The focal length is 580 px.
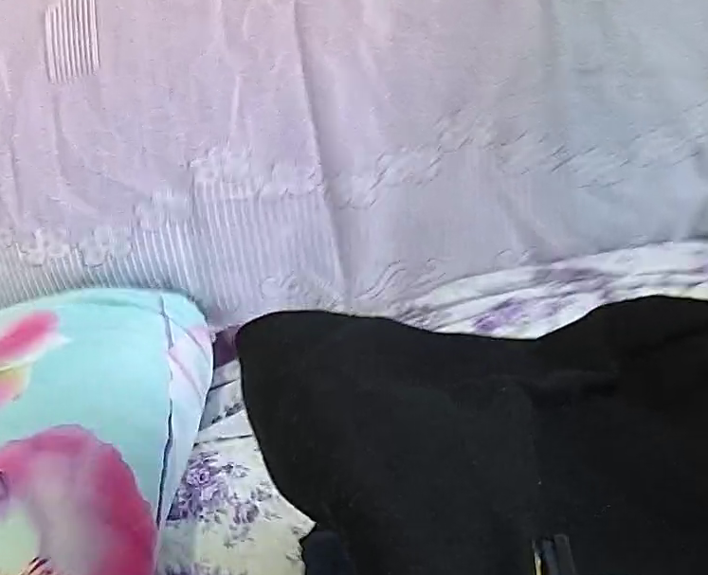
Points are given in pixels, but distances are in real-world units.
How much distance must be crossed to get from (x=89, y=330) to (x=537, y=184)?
0.393m

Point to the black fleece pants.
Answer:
(681,450)

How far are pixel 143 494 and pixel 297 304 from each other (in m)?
0.263

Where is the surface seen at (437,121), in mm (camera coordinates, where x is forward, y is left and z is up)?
(492, -66, 146)

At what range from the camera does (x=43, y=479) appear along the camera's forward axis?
0.276 m

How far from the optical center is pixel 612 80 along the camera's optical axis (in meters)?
0.462

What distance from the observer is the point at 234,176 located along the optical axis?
494mm

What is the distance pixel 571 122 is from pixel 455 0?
151 mm

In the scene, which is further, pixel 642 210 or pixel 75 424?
pixel 642 210

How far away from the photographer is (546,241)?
1.669 ft

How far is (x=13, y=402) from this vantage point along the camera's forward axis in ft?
1.119

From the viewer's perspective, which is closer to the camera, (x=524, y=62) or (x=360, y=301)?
(x=524, y=62)

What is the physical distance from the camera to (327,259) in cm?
53.4

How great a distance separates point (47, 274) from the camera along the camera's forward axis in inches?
19.47

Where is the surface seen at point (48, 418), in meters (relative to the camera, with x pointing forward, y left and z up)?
(0.327, 0.196, -0.069)

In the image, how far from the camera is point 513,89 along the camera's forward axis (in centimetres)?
47.8

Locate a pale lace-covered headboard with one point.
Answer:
[397, 52]

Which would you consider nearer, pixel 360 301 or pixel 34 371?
pixel 34 371

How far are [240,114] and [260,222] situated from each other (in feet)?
0.319
